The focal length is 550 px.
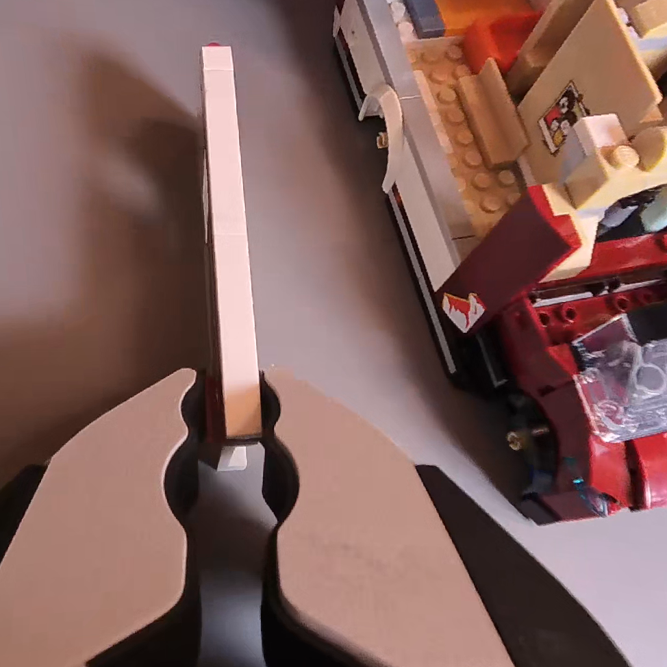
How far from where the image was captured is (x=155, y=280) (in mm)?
167

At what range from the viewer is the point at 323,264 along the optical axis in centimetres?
18.4

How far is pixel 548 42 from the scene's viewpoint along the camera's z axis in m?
0.19

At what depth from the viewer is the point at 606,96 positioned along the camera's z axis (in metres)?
0.16

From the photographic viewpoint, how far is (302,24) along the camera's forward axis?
22.3cm

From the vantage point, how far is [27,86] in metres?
0.18

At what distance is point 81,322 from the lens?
155 mm

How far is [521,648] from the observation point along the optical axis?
67 mm
